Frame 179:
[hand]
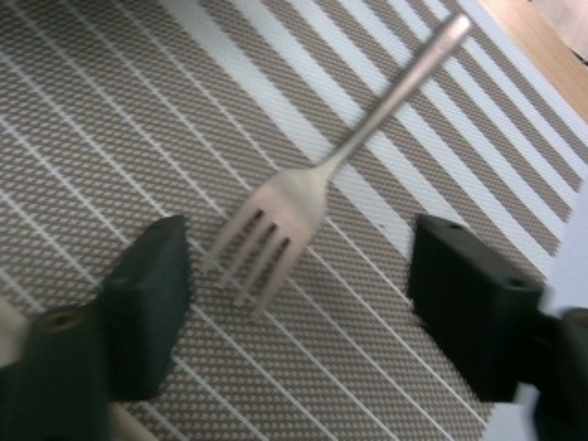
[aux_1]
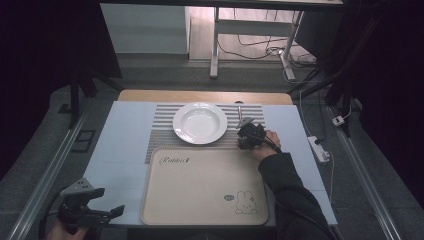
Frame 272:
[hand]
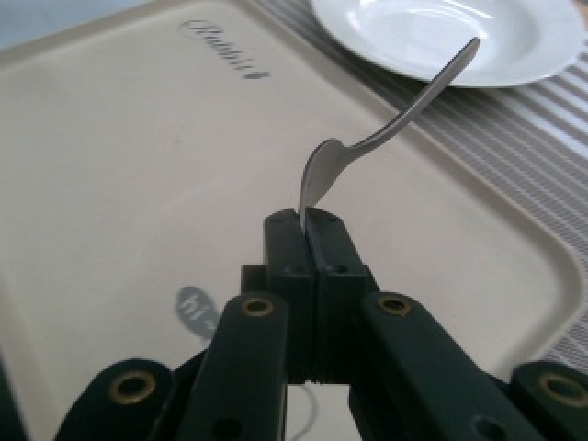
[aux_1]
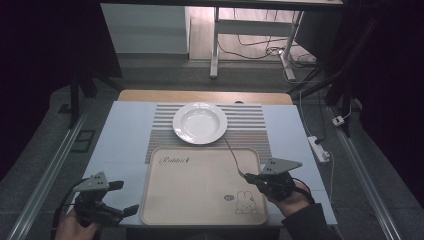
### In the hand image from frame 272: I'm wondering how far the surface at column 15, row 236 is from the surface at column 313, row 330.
211 millimeters

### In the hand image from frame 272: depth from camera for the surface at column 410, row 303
76 millimeters

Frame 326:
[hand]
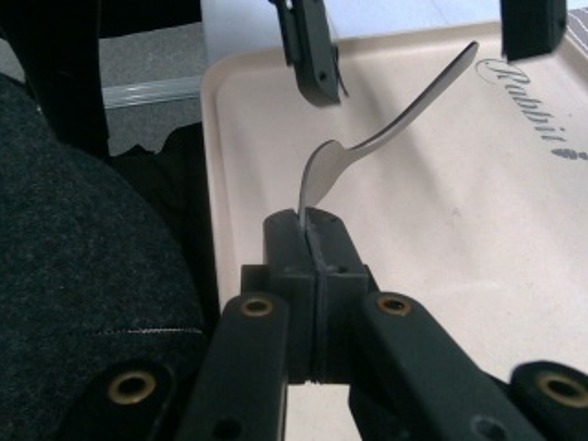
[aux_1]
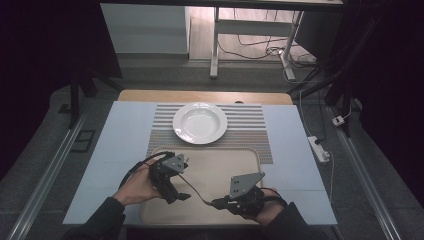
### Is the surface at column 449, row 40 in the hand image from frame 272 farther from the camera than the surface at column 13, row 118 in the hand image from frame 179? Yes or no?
yes

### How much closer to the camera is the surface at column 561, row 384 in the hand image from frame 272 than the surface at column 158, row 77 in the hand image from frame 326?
1224 millimeters

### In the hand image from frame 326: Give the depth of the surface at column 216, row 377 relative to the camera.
56 millimeters

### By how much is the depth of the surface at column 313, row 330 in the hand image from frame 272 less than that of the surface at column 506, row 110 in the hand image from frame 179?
113 millimeters

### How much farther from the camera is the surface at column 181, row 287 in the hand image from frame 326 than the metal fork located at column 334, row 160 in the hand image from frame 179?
71 millimeters

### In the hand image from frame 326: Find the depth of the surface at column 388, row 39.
305 millimeters

